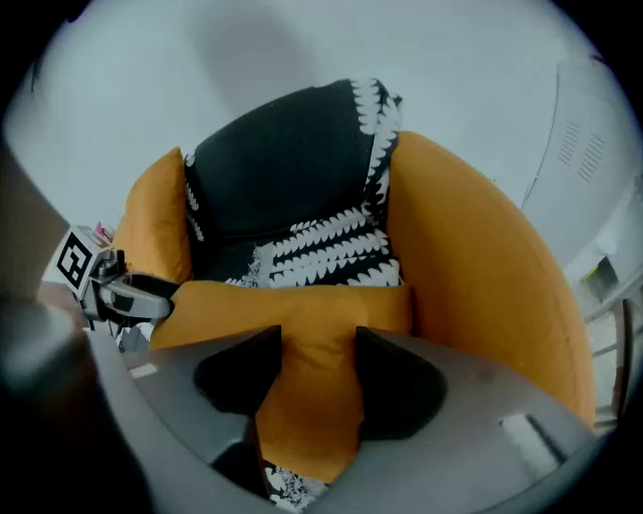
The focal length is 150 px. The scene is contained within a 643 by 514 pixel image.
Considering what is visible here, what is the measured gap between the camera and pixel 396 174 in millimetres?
203

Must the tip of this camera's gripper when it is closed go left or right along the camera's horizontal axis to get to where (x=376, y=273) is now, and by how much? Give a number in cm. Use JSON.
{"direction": "right", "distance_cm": 8.4}

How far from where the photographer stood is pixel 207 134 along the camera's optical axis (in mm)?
292

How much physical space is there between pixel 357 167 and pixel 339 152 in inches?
1.68

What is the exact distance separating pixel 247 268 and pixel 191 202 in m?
0.313

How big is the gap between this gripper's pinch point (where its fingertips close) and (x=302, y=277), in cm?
12.8

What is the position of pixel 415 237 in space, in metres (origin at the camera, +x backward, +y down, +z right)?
(-0.162, -0.020, 0.110)

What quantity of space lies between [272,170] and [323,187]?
0.113 meters

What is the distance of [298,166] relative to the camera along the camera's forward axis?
27.0 cm

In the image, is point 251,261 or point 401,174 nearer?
point 401,174

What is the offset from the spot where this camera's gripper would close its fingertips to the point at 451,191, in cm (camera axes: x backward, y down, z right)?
(-0.6, -11.3, 13.0)

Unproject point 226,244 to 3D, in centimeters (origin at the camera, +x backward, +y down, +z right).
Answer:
(-40.8, -2.9, -28.3)

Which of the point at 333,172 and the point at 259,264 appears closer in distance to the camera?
the point at 333,172

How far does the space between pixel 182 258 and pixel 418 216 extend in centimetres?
49.7

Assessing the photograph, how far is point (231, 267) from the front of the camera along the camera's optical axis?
336mm

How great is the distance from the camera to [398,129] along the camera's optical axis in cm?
19.4

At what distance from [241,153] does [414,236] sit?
366mm

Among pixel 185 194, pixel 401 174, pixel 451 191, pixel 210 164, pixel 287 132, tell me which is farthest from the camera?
pixel 185 194

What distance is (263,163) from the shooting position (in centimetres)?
27.9

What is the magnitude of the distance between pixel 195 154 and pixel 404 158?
49.0cm

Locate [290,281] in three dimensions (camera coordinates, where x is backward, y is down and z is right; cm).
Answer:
(-23.1, 4.3, -4.8)

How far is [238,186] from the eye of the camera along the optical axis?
0.319 metres

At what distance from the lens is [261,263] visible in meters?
0.314

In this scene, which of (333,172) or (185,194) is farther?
(185,194)

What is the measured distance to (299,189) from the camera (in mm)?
297

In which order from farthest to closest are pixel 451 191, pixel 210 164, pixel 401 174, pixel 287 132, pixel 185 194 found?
pixel 185 194, pixel 210 164, pixel 287 132, pixel 401 174, pixel 451 191
